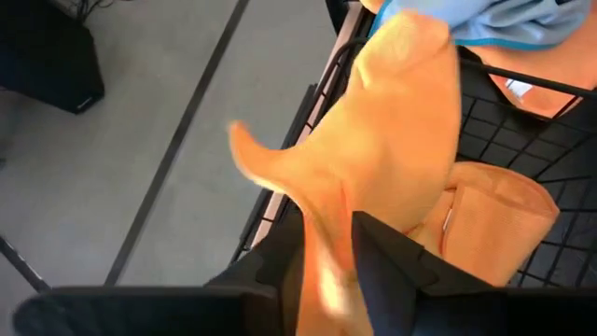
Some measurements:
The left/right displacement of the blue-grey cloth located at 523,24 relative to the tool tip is 19 centimetres to the right.
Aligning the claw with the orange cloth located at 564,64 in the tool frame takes 24 centimetres to the right and 5 centimetres up.
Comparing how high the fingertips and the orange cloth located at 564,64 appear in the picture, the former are lower.
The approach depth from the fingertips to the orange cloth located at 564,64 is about 20 centimetres.
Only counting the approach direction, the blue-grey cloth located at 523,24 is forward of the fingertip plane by 21 centimetres.
